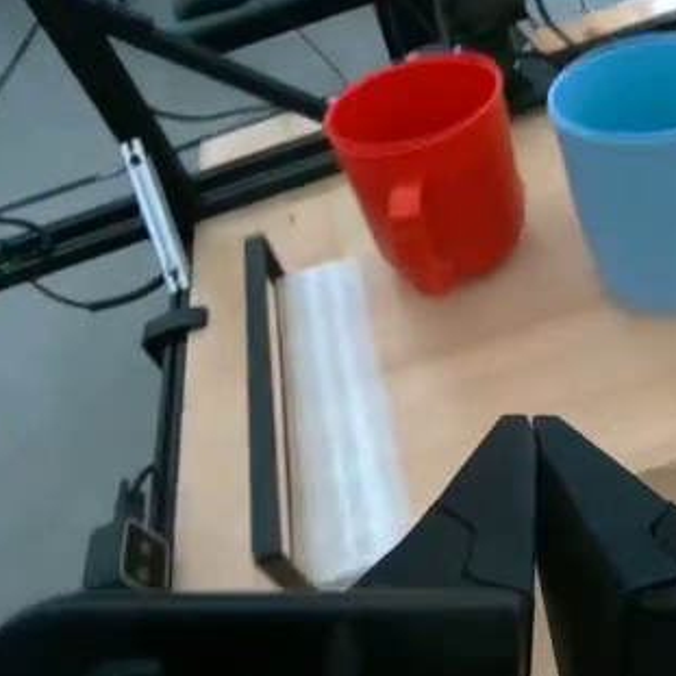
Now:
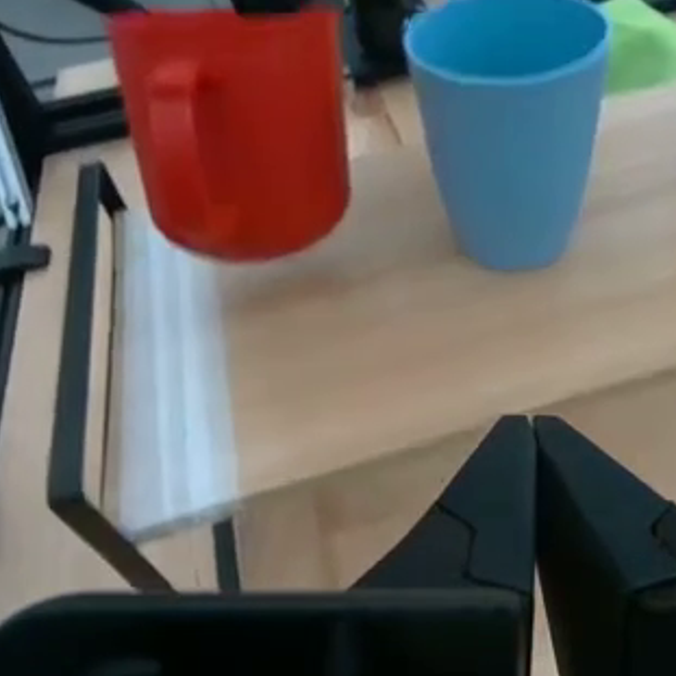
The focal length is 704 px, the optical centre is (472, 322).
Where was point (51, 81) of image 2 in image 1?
[194, 152]
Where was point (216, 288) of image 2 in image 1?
[375, 343]
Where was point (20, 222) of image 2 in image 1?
[179, 286]
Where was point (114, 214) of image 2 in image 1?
[275, 281]
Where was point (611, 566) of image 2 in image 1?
on the gripper
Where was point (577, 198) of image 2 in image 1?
out of view
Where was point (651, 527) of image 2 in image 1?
on the gripper
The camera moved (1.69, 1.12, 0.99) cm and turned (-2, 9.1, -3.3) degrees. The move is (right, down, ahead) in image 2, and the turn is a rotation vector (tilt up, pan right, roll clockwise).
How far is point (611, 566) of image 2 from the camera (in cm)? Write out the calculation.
Same point in image 1: it moves with the camera, so can't triangulate
Estimated depth ≈ 6.5 cm
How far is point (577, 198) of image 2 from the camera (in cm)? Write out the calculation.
Same point in image 1: out of view, so can't triangulate
Estimated depth ≈ 30.0 cm
